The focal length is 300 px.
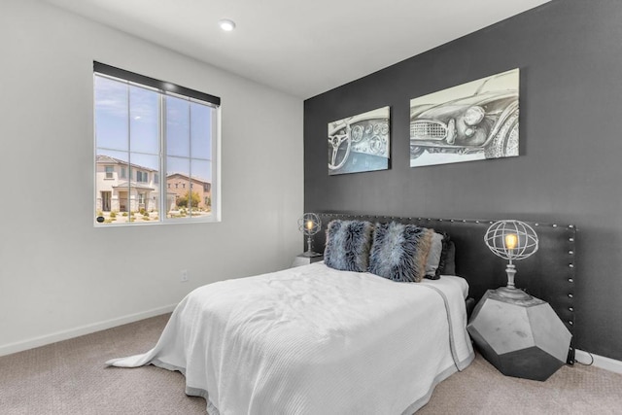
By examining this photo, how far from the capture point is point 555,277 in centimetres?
209

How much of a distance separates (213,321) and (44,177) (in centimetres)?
181

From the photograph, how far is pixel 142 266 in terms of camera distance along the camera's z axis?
9.12 feet

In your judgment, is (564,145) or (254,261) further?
(254,261)

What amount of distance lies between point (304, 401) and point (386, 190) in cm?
242

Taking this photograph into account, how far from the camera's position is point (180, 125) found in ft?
10.1

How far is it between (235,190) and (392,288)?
213 centimetres

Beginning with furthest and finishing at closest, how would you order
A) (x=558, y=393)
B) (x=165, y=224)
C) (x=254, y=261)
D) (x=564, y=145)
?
(x=254, y=261) → (x=165, y=224) → (x=564, y=145) → (x=558, y=393)

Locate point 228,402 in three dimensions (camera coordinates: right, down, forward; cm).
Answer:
(-39, 94, 143)

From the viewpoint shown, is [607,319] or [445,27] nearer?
[607,319]

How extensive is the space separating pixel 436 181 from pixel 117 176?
9.62 ft

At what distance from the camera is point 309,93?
3947 mm

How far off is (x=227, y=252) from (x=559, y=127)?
10.5ft

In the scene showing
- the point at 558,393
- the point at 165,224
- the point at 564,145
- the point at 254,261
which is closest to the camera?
the point at 558,393

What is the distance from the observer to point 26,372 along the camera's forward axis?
1903mm

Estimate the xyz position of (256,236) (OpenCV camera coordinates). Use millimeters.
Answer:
(-675, 358, 3666)

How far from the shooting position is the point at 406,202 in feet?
9.95

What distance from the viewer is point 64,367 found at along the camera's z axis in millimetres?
1964

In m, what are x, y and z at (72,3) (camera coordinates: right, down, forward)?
(-1.80, -1.54, 2.25)

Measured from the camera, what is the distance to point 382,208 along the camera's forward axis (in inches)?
127

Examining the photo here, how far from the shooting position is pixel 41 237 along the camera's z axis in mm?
2246

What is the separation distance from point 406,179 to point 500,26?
1.44m
